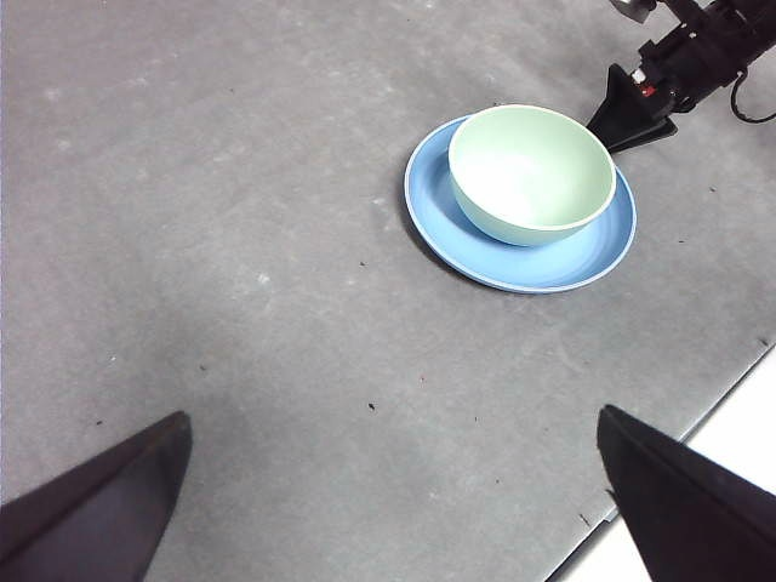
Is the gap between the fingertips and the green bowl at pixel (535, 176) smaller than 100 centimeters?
yep

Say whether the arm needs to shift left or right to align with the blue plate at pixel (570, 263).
right

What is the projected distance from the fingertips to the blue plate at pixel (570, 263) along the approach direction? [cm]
34 centimeters

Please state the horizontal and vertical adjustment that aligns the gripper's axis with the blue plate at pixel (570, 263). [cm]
14 centimeters right and 7 centimeters down

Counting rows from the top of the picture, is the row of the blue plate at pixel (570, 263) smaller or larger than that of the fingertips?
smaller

